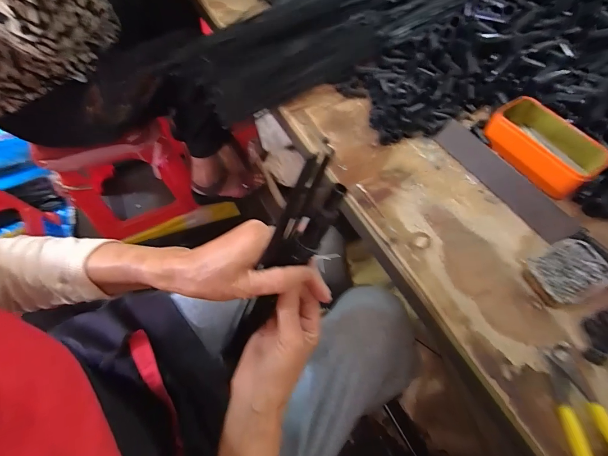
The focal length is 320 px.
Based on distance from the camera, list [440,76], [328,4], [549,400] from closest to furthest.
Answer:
[549,400] → [440,76] → [328,4]

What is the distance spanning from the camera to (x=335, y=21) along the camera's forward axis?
0.554m

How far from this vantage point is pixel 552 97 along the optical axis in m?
0.454

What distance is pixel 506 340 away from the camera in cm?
34.3

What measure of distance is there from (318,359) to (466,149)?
36.1 cm

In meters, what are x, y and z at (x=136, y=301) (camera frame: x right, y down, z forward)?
(-0.247, 0.109, 0.480)

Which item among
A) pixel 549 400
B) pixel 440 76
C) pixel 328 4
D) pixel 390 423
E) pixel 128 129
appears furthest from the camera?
pixel 390 423

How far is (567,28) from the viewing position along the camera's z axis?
0.538m

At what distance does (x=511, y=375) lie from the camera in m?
0.323

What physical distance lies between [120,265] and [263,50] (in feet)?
1.281

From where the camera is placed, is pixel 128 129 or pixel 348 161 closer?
pixel 348 161

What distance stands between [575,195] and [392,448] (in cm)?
84.2

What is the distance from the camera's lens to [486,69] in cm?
50.8

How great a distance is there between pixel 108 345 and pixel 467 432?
34.04 inches

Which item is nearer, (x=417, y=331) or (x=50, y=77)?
(x=50, y=77)

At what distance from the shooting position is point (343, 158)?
47.0cm

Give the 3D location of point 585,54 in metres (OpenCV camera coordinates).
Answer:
(0.474, -0.293, 0.530)

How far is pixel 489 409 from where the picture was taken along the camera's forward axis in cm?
80.1

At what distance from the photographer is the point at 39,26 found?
0.459 metres

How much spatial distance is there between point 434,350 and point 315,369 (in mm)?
702

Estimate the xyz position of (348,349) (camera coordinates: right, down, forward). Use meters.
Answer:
(0.058, 0.156, 0.410)

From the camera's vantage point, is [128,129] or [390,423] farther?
[390,423]

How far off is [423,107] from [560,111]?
0.185m
